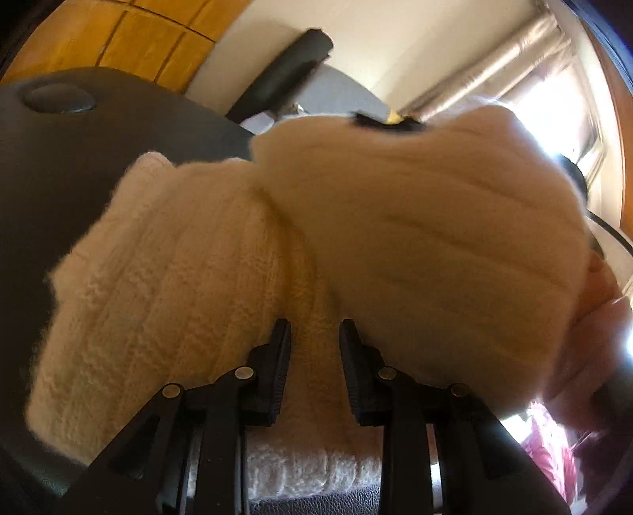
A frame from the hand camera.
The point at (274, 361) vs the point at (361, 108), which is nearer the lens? The point at (274, 361)
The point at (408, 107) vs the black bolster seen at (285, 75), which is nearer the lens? The black bolster seen at (285, 75)
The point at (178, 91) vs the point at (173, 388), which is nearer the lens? The point at (173, 388)
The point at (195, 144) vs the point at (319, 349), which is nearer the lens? The point at (319, 349)
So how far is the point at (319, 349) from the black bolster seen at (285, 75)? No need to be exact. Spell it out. One hundred eight centimetres
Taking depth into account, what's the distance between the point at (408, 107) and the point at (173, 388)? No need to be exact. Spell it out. One hundred forty-four centimetres
